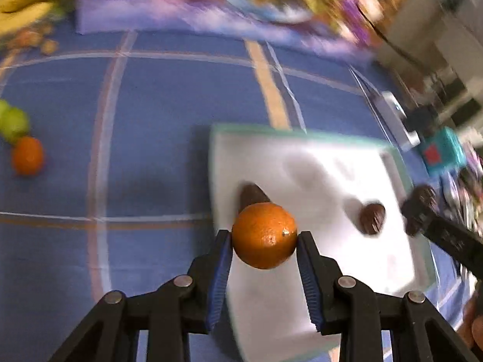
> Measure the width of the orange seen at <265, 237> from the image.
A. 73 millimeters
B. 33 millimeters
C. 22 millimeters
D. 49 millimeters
B
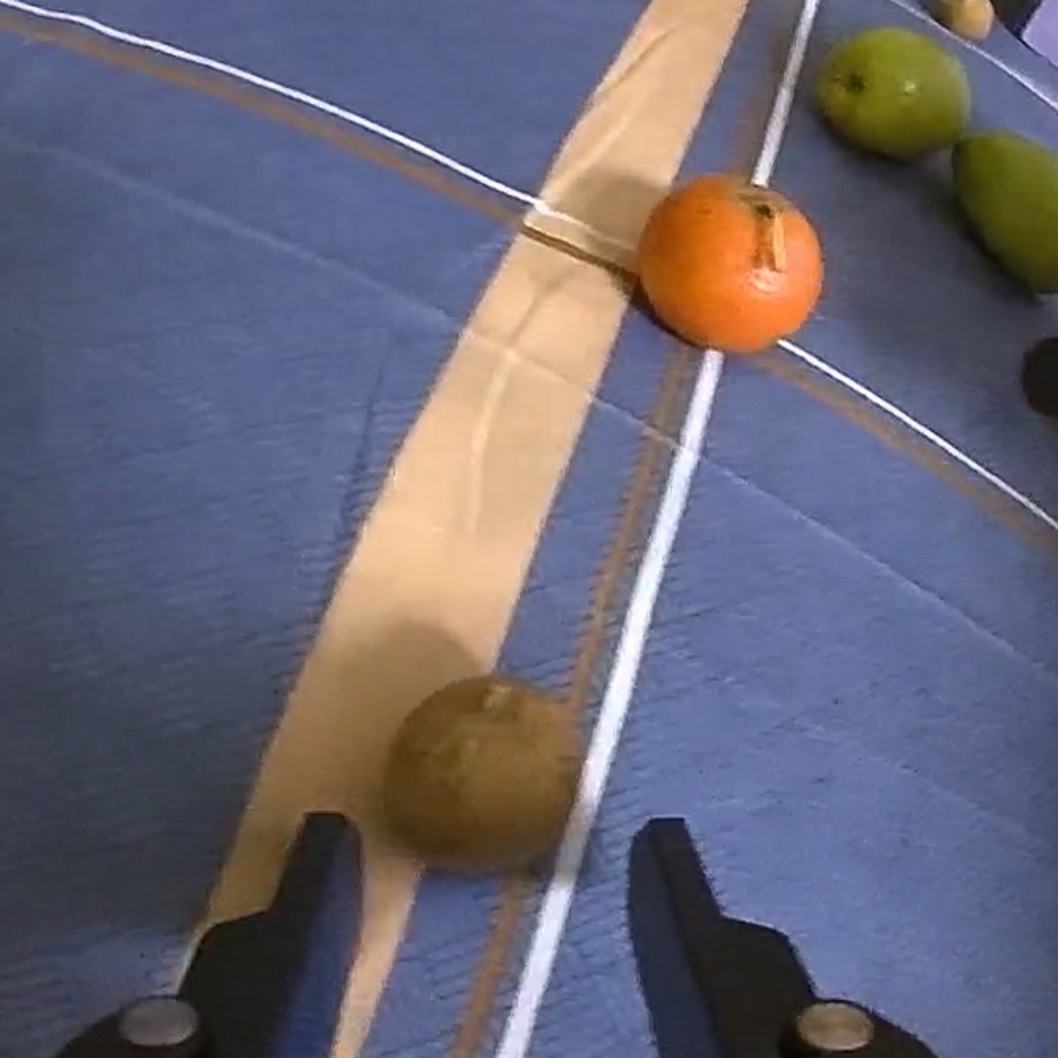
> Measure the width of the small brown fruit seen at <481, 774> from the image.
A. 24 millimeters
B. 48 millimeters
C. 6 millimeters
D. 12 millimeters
A
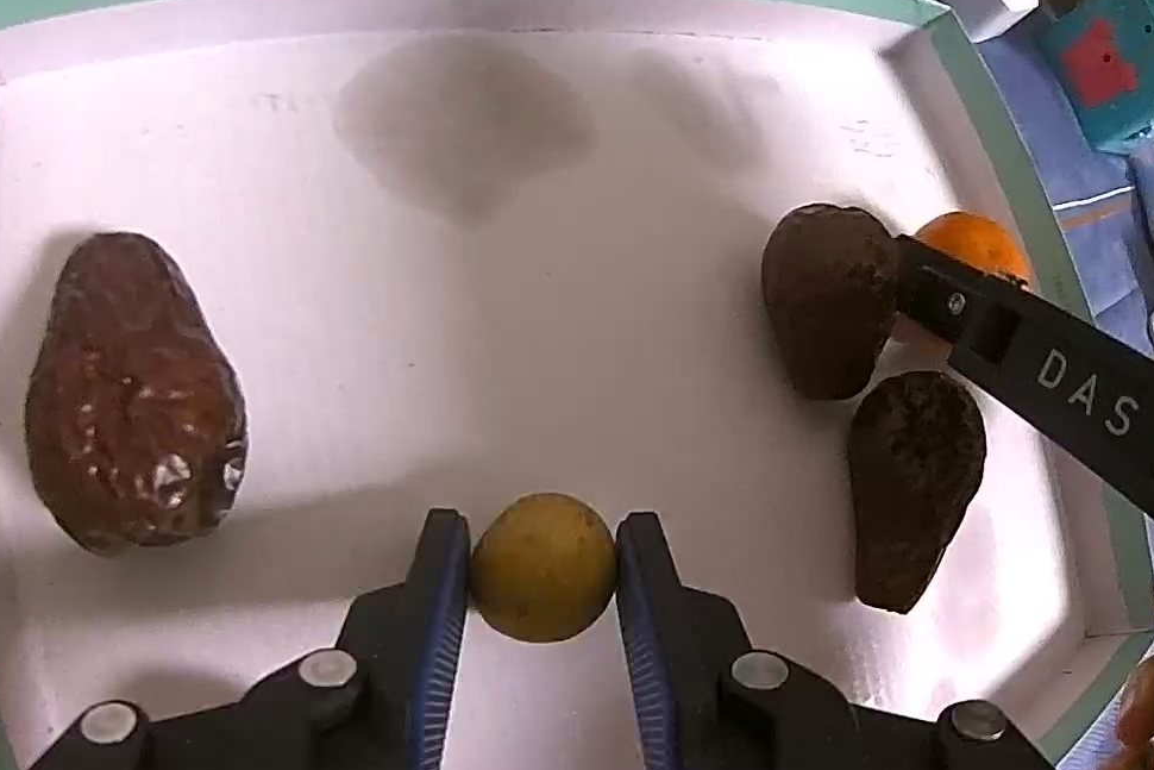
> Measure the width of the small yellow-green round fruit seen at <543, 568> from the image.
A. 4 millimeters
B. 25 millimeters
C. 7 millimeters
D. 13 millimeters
B
